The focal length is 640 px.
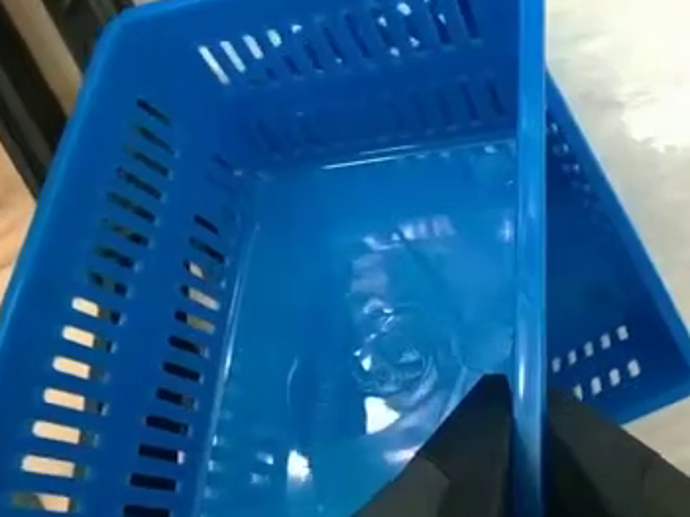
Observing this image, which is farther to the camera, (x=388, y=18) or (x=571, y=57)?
(x=571, y=57)

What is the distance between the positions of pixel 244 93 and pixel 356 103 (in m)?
0.033

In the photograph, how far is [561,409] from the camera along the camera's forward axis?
8.5 cm

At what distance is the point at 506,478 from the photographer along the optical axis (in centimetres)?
6.7

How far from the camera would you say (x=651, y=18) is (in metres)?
0.213

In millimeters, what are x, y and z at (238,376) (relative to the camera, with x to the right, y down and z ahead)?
(-29, 33, 185)

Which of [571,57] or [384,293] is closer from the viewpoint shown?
[384,293]

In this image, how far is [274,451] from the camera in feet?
0.559

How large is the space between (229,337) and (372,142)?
0.072 m

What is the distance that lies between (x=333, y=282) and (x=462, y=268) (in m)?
0.038

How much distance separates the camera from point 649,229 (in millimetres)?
231

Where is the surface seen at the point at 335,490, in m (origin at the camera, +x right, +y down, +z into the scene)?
(-0.002, 0.058, 0.158)

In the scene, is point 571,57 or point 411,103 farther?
point 571,57

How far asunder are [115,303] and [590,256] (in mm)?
137

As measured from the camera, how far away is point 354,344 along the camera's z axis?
173mm

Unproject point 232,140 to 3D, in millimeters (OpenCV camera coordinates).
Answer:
(-33, -36, 206)

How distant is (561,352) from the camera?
0.200m

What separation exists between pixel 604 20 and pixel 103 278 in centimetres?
18.3

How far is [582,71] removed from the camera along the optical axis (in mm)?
226

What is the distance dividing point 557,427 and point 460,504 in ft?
0.079

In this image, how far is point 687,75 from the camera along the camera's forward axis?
21.3 cm
